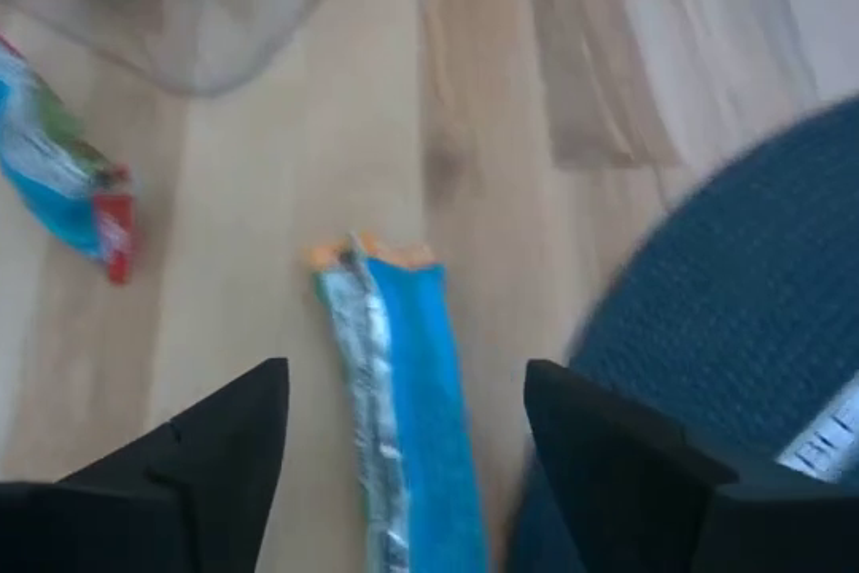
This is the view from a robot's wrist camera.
> I want to know the distance between the gripper fingertips and the bright blue granola bar at pixel [403, 397]. Answer in a sentence.
From the end effector fingertips to the bright blue granola bar at pixel [403, 397] it is 29 mm.
